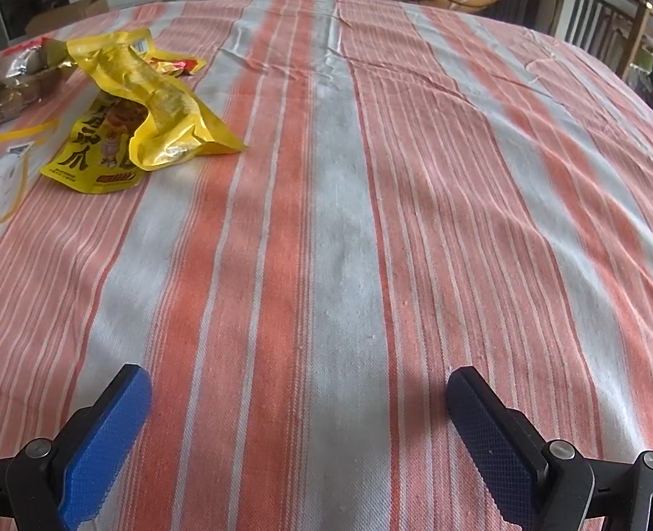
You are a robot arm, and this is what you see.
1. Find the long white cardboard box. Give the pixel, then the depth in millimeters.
I can't find the long white cardboard box in this picture.
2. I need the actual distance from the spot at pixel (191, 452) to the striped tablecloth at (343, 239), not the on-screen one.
They're about 97 mm apart.
